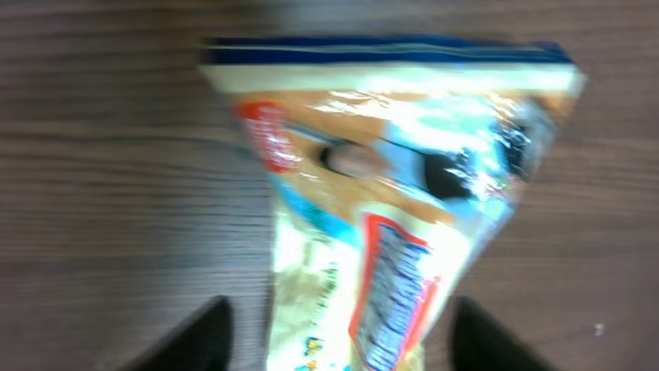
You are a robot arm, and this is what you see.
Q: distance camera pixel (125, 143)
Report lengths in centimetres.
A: 16.7 cm.
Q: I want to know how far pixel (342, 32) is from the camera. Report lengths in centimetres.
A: 16.2 cm.
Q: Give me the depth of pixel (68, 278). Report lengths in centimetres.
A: 19.4 cm.
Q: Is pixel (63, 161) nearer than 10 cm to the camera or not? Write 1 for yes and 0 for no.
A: 0
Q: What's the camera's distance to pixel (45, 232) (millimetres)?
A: 180 mm.
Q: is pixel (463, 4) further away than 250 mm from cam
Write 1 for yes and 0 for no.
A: 0
